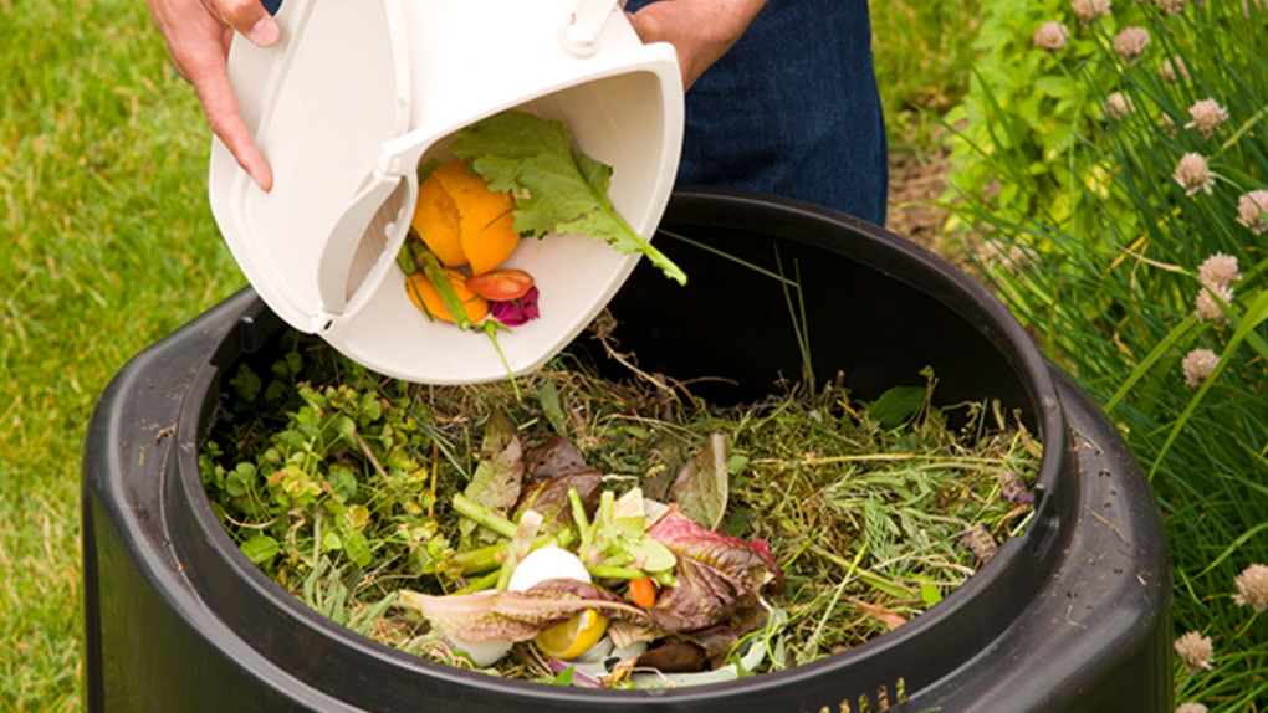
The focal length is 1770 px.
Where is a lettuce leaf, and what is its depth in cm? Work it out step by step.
Location: (516, 609)
Endpoints: (404, 604), (640, 609)
Span in the image = sqrt((640 - 404)**2 + (609 - 604)**2) = 236 px
True span ~ 13.4 cm
Distance from the camera = focal length * true span / span in the image = 1770 * 13.4 / 236 = 100.5 cm
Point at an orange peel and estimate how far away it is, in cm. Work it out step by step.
Location: (464, 219)
Endpoints: (428, 177), (502, 261)
Span in the image = sqrt((502 - 428)**2 + (261 - 177)**2) = 112 px
True span ~ 6.9 cm
Distance from the camera = focal length * true span / span in the image = 1770 * 6.9 / 112 = 109.0 cm
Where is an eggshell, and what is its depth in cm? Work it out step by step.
Location: (547, 569)
Endpoints: (511, 575), (584, 565)
Span in the image = sqrt((584 - 511)**2 + (575 - 565)**2) = 74 px
True span ~ 4.4 cm
Distance from the camera = focal length * true span / span in the image = 1770 * 4.4 / 74 = 105.2 cm
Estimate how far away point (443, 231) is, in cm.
107.5
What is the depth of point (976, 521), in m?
1.113
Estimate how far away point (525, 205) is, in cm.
106.9
